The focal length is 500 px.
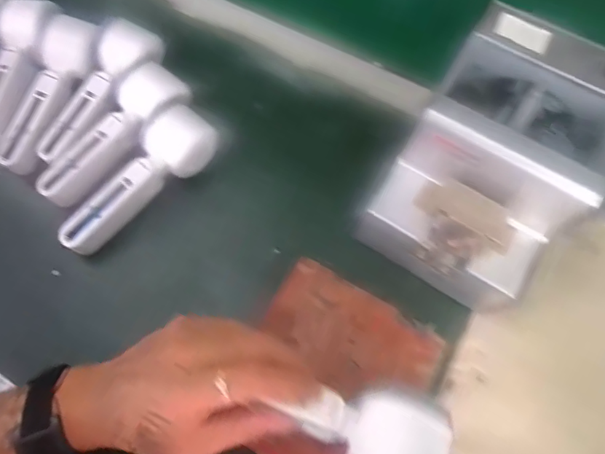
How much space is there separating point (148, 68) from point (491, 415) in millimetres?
415

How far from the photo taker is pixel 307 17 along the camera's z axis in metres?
1.276

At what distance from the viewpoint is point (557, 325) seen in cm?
46.4

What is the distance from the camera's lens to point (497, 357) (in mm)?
453

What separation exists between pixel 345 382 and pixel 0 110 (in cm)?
38.6

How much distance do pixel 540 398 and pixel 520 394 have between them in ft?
0.049

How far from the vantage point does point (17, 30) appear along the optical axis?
0.462 metres

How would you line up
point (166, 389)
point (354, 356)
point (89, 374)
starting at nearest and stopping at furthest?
point (166, 389)
point (89, 374)
point (354, 356)

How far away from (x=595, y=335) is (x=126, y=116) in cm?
45.1

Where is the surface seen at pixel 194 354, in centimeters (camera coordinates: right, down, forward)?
(-7.2, 7.9, 32.4)

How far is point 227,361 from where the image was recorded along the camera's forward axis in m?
0.323

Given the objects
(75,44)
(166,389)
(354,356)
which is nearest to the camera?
(166,389)

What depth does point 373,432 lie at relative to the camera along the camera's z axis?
0.336 metres

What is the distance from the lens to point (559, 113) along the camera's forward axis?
1.345 ft

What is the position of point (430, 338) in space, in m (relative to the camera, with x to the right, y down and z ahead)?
(0.093, 0.081, 0.409)

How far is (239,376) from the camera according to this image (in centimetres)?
31.9

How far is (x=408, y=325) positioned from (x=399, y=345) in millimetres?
18

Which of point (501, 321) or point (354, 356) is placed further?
point (501, 321)

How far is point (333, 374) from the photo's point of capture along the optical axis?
0.390 meters

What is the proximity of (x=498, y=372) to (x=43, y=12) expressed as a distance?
0.538m

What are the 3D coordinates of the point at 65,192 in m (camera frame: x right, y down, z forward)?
(-0.220, -0.033, 0.438)

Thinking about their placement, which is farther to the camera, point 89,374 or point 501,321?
point 501,321

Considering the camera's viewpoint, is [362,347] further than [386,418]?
Yes
